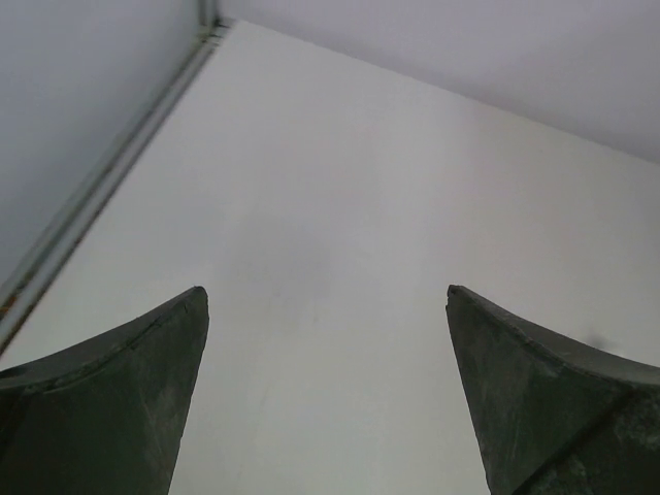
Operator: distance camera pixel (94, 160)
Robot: 47.7 centimetres.
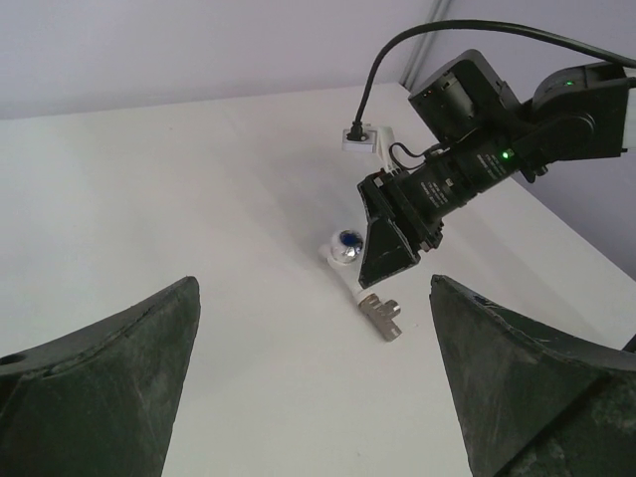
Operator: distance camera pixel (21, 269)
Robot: 40.1 centimetres.
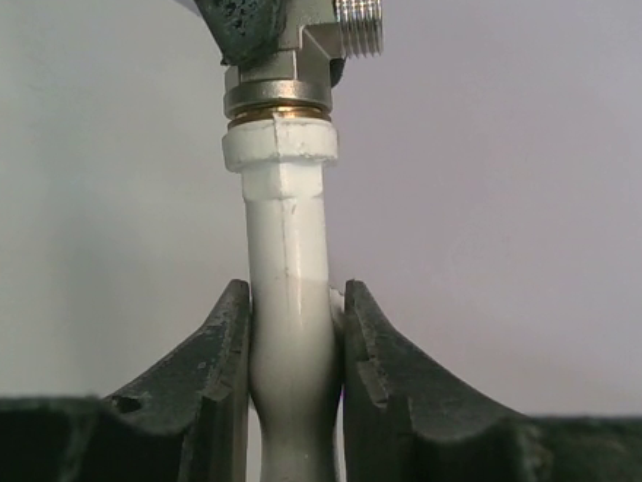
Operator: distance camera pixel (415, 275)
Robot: 78.6 centimetres.
